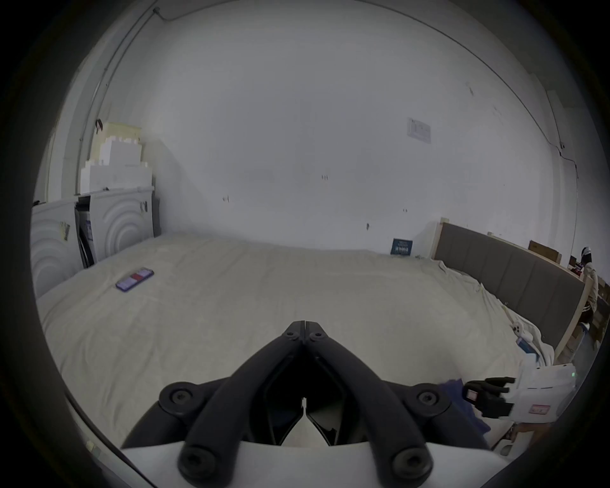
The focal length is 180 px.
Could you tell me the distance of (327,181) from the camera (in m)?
1.104

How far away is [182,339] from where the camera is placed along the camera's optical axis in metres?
0.315

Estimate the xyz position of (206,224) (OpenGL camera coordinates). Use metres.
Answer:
(-0.711, 0.147, -1.164)

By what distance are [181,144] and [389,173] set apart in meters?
1.516

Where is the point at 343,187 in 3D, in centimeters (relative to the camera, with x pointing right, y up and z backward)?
(24.8, 36.8, -111.6)

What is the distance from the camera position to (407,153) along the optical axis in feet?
3.420

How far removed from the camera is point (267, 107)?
948 millimetres

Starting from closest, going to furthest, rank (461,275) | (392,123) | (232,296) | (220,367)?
(220,367) → (232,296) → (461,275) → (392,123)

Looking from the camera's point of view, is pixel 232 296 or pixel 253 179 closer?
pixel 232 296

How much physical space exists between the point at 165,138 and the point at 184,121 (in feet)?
0.712

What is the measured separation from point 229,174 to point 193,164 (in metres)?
0.316

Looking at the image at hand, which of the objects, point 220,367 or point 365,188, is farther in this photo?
point 365,188

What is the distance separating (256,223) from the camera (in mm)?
1172

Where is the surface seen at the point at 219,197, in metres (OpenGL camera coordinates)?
(-0.588, 0.324, -1.115)

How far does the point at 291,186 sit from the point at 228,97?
824 millimetres

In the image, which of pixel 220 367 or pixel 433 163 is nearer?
pixel 220 367

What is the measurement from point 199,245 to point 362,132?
123.5 cm

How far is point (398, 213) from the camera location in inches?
45.86

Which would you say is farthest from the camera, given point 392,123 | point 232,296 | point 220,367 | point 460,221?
point 460,221

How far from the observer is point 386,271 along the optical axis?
85.9 centimetres

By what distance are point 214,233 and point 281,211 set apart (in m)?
0.517

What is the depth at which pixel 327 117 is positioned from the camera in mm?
979

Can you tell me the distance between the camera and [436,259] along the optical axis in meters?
1.112
